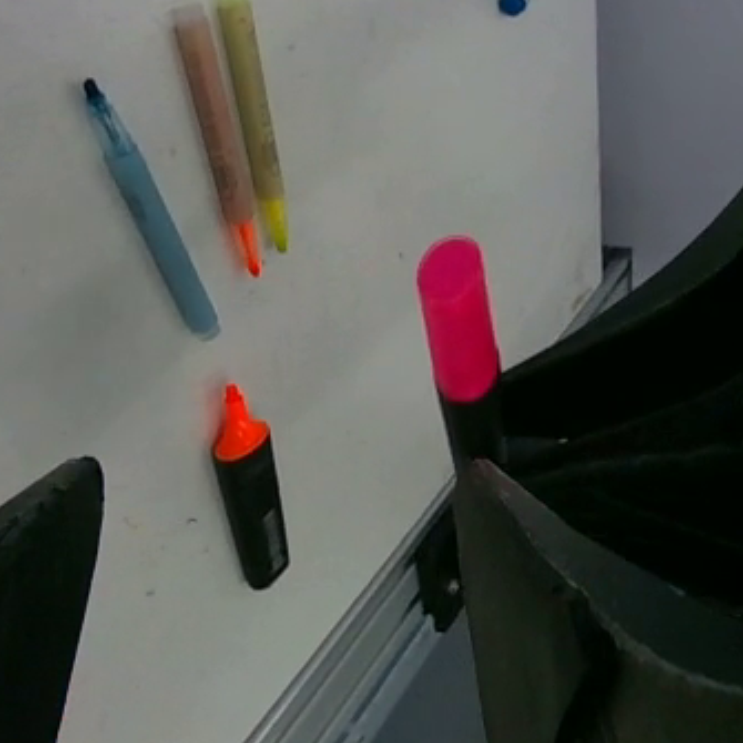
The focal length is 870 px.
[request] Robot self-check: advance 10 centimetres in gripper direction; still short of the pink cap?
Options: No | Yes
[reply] No
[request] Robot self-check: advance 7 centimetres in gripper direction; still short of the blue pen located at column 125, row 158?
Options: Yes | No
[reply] Yes
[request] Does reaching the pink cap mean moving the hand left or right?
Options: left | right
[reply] right
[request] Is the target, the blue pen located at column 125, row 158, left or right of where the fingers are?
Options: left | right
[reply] left
